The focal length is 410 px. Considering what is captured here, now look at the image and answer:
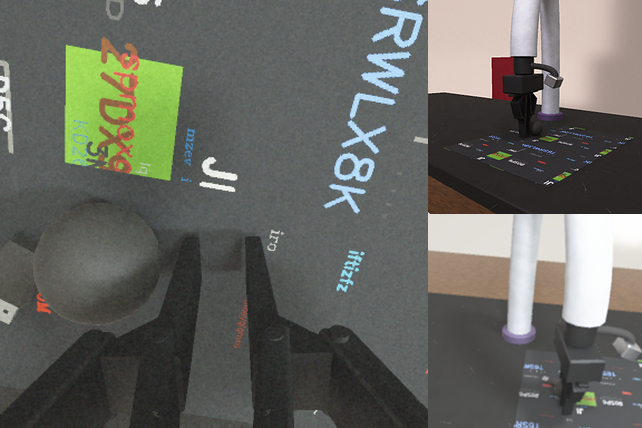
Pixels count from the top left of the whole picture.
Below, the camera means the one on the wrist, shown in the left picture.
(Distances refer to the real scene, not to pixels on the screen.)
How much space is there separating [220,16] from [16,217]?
0.102m

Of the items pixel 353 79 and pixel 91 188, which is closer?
pixel 353 79

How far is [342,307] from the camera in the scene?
162mm

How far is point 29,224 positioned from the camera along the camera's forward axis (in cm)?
15.7

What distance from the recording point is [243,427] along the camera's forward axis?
195 millimetres

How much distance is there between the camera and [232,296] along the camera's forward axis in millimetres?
163

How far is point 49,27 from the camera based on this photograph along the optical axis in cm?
12.8

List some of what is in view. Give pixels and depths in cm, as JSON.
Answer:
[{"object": "USB stick", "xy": [11, 279], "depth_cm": 15.8}, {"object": "ball", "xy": [97, 264], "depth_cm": 11.9}]

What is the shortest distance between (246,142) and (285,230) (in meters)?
0.036

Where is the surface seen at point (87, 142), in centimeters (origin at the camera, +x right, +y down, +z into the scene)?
(-4.3, -2.4, 14.2)

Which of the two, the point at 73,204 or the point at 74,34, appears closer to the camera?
the point at 74,34

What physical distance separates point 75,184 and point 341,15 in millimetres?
104

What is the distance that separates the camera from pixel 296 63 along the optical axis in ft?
0.414

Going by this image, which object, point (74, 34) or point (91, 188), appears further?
point (91, 188)

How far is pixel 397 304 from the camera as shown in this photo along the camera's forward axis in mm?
159

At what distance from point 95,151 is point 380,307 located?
0.123m

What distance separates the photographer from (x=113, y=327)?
0.174m

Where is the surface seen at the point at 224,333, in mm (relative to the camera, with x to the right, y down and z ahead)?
(5, 50, 172)
